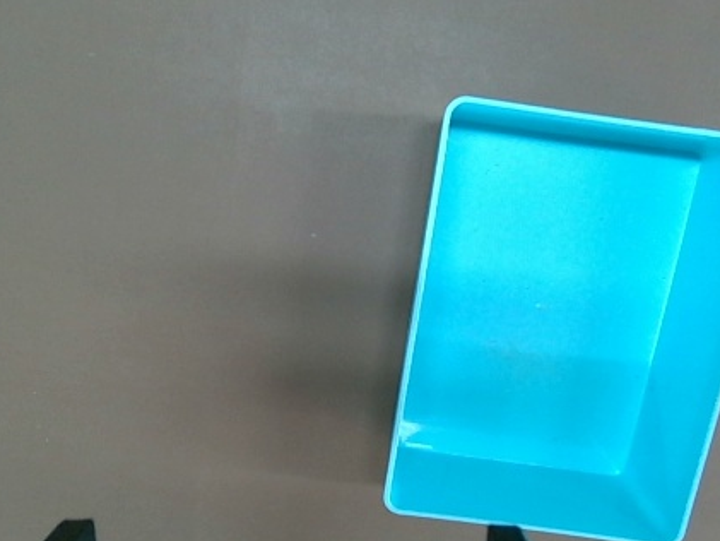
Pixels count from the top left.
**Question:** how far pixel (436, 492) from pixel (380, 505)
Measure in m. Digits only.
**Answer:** 0.086

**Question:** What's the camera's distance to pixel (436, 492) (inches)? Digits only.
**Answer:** 22.2

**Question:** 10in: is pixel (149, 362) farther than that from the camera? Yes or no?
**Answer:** Yes

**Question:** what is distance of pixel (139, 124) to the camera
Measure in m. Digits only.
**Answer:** 0.561

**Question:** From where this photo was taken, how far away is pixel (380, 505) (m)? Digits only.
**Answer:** 0.627

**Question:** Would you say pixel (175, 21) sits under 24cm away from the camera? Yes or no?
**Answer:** No

